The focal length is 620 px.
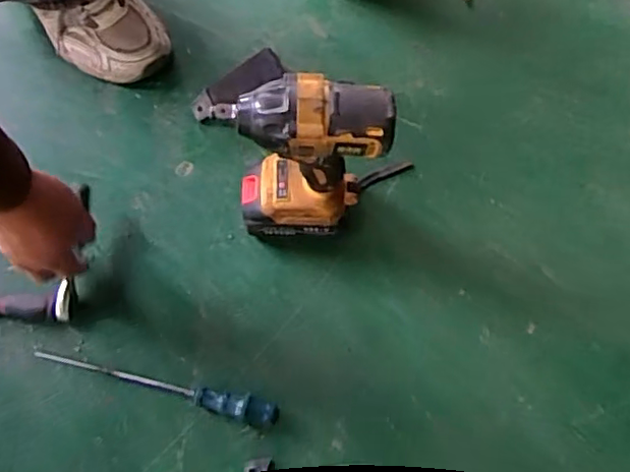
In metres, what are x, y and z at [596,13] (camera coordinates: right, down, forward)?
(0.361, -0.286, 0.815)

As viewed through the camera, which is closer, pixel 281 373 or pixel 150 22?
pixel 281 373

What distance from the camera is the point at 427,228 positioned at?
725 mm

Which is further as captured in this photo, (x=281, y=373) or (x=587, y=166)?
(x=587, y=166)

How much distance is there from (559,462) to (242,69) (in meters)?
0.564

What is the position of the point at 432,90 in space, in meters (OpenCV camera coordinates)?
(0.145, -0.181, 0.776)

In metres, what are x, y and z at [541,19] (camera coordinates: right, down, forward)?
(0.293, -0.280, 0.815)

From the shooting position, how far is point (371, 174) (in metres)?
0.725

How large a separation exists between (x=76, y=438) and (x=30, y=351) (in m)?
0.104

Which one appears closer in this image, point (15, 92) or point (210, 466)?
point (210, 466)

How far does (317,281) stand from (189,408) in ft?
0.631

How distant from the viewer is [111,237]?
0.683m

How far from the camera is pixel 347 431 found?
0.648m

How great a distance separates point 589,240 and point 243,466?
46.2 centimetres

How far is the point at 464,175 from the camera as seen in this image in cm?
75.3

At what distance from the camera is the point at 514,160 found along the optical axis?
30.11 inches

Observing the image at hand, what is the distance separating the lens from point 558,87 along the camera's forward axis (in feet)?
2.605

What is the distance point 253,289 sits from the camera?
2.241ft

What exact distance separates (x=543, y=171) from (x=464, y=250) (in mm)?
146

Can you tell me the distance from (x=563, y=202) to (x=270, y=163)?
356mm

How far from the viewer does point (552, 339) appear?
702 millimetres
